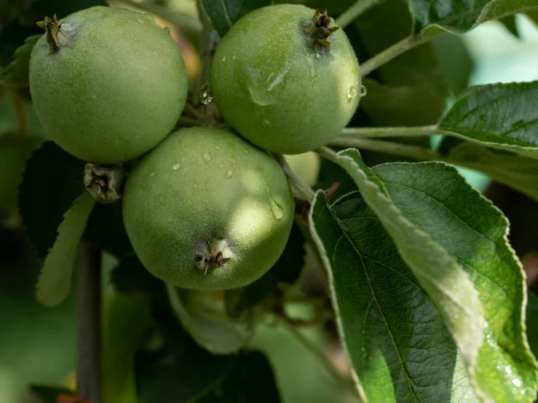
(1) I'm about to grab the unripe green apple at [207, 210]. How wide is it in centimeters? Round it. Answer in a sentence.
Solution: From the image, the width of the unripe green apple at [207, 210] is estimated at 4 centimetres.
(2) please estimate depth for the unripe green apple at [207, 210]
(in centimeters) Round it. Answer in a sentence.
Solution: Measured from the camera, the unripe green apple at [207, 210] is 19 centimetres away.
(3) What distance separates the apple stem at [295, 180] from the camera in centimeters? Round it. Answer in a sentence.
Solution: The z-distance from the camera to the apple stem at [295, 180] is 21 centimetres.
